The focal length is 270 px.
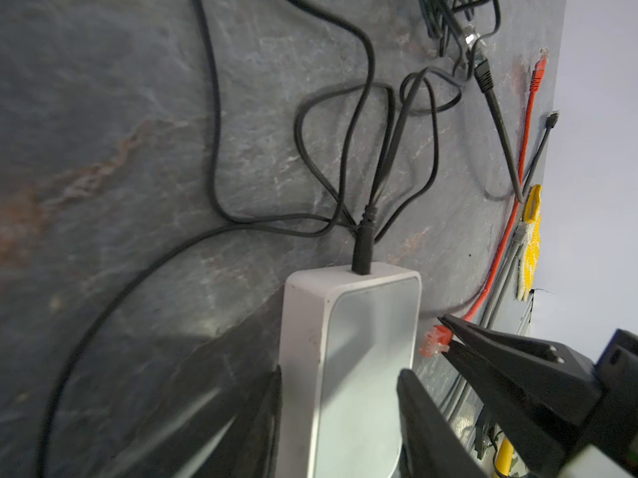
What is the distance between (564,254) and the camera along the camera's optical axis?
0.57 meters

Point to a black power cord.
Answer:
(362,248)

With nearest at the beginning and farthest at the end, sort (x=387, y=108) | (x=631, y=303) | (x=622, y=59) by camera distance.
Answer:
(x=387, y=108), (x=622, y=59), (x=631, y=303)

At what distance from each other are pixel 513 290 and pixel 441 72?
0.42 metres

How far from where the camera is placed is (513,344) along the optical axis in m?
0.17

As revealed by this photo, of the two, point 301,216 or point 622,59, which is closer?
point 301,216

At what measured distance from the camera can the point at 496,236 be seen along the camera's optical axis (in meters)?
0.31

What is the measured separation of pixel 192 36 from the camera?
0.231ft

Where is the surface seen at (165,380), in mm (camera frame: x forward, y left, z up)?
(79, 43, -37)

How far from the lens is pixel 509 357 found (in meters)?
0.14

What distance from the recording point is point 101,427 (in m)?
0.07

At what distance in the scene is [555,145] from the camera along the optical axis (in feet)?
1.69

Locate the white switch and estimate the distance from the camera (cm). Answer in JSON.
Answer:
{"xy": [361, 364], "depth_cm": 9.9}

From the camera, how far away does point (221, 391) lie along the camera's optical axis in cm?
9.1

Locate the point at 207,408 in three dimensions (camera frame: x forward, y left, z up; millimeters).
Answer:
(89, 35, -51)

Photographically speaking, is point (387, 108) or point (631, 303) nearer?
point (387, 108)

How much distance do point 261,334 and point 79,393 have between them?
48 mm

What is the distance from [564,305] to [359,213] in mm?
760
